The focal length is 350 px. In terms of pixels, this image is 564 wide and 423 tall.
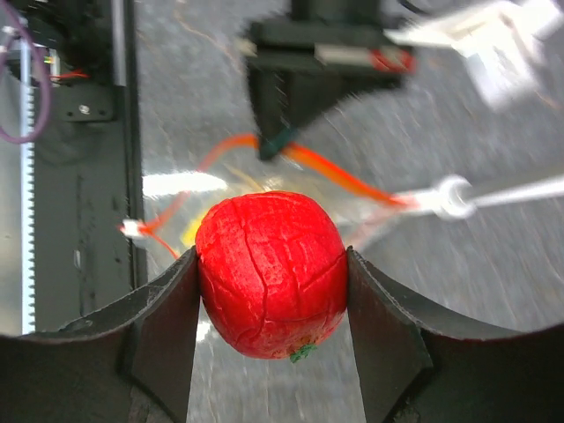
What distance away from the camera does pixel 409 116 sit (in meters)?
0.512

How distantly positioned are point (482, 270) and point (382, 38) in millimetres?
434

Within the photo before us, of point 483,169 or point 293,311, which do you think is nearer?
point 293,311

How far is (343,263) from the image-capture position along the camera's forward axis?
13.7cm

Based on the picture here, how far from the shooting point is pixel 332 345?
0.452 meters

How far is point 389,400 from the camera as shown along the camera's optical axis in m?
0.091

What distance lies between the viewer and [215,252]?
130mm

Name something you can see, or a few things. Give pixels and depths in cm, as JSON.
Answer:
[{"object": "small red fruit", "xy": [270, 273], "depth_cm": 12.3}]

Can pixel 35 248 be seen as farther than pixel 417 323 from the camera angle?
Yes

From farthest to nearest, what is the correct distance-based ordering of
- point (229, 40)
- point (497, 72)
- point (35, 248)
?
point (229, 40) > point (35, 248) > point (497, 72)

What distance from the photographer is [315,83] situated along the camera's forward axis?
0.214 metres

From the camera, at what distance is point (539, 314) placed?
492 mm

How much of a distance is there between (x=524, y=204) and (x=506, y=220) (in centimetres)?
4.2

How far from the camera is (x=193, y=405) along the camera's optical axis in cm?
42.2

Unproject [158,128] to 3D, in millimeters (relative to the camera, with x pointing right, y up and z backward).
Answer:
(-166, 114, -465)

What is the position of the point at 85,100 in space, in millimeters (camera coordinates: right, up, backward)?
(-256, 148, -449)

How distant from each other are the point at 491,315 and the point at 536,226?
0.155m

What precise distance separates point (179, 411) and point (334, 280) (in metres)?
0.068
